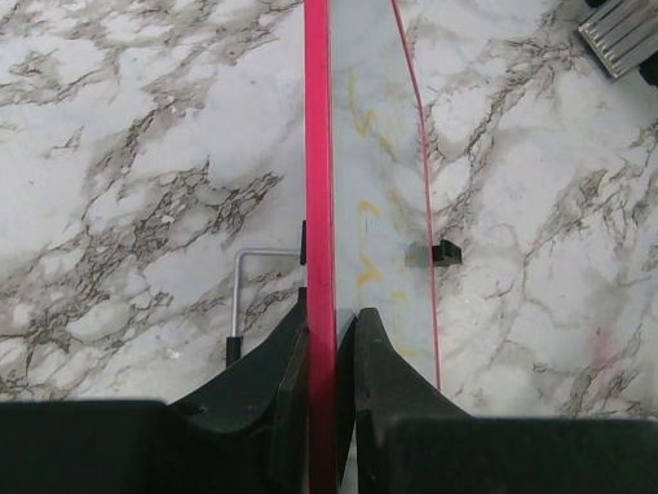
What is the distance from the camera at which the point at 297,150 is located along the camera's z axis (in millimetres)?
406

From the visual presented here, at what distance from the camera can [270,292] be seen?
0.378 m

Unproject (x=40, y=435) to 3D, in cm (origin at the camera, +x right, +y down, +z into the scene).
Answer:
(-1.9, 1.3, 3.4)

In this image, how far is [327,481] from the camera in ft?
0.337

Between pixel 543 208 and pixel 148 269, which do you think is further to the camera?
pixel 543 208

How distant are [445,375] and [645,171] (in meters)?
0.293

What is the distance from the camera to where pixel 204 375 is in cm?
35.6

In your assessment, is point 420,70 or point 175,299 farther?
point 420,70

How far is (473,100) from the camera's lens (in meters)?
0.453

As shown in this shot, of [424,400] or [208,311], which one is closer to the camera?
[424,400]

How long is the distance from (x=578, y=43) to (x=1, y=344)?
21.93 inches

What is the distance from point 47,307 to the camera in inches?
13.59

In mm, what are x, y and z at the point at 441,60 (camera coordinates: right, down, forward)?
(102, -169, 455)

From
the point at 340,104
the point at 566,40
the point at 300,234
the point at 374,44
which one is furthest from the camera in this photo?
the point at 566,40

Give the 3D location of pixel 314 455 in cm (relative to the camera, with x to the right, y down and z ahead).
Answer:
(-0.3, 4.4, 10.5)

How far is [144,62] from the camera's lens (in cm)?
39.6

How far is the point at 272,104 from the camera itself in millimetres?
410

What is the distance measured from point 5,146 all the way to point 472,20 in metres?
0.403

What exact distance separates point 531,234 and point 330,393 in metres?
0.375

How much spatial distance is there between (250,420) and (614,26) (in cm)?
54.0

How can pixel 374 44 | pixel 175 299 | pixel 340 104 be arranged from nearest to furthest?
pixel 340 104 → pixel 374 44 → pixel 175 299

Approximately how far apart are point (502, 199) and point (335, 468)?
1.237ft

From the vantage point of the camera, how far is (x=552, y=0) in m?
0.499
